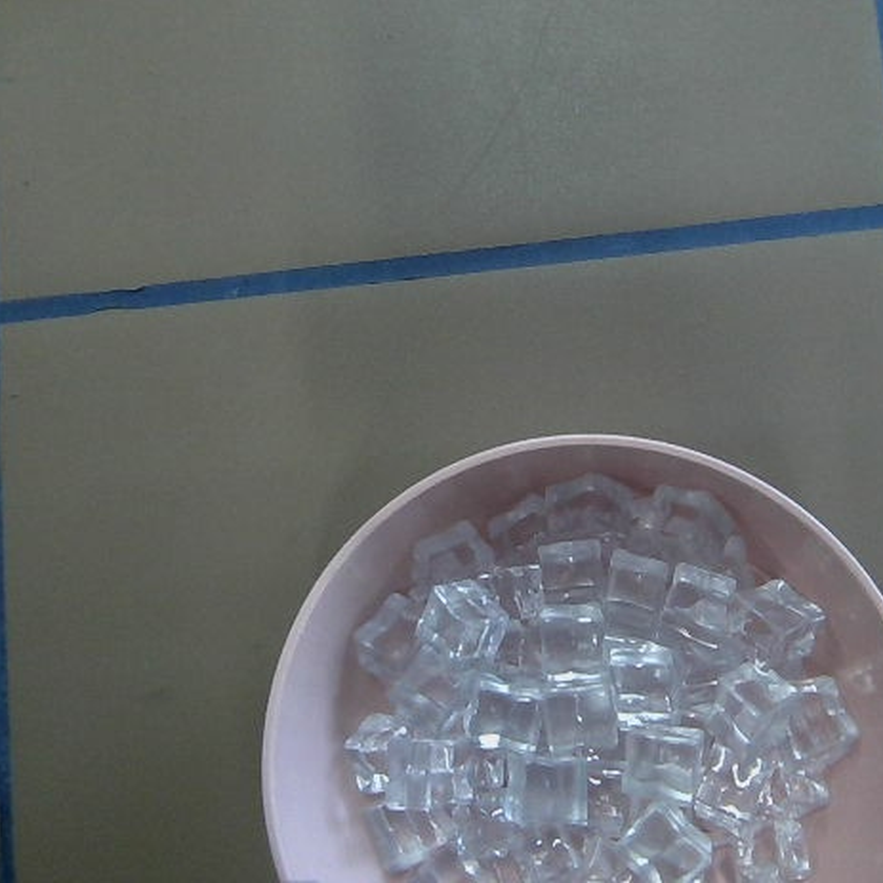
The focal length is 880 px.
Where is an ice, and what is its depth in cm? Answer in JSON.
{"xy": [378, 731], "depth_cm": 32.1}
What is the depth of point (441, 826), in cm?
31.3
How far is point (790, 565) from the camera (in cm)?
30.4
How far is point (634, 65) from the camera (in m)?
0.381
